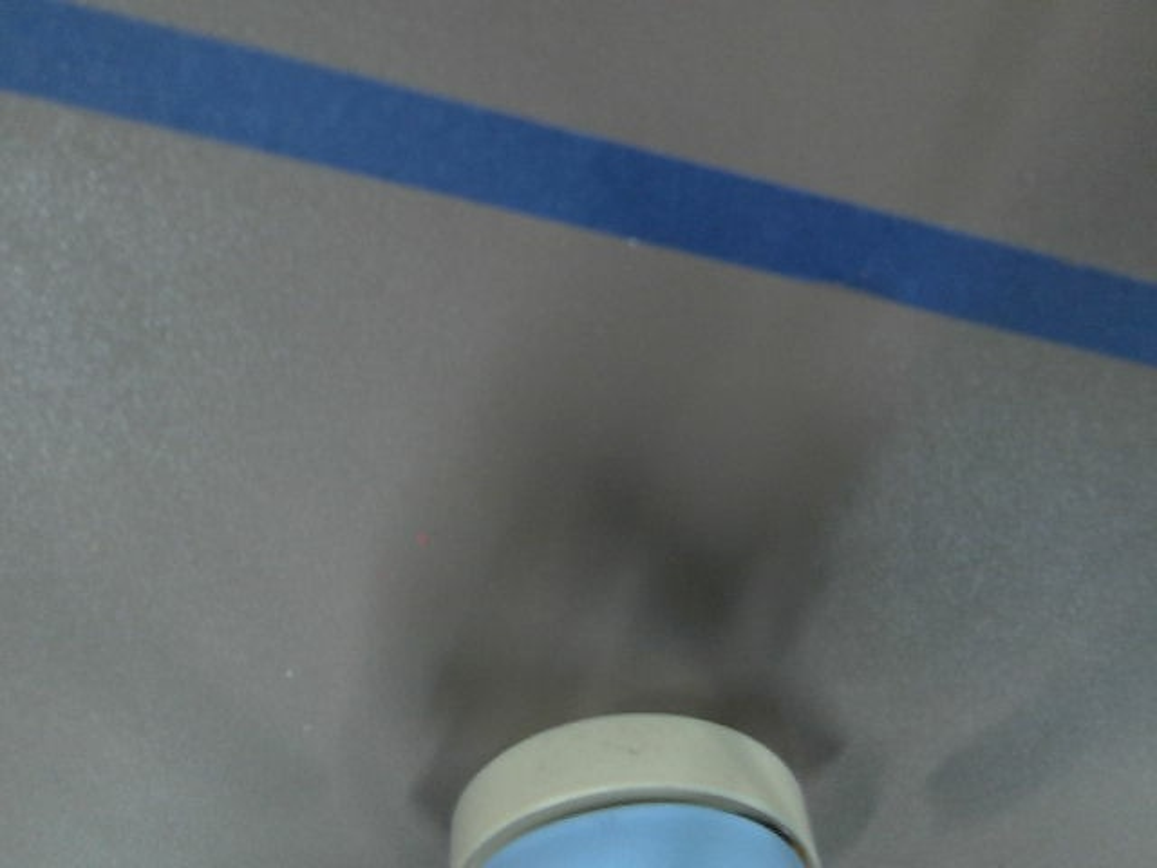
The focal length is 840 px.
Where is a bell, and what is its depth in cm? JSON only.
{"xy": [633, 816], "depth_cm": 13.5}
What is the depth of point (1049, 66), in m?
0.096
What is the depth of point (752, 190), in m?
0.102
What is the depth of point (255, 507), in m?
0.124
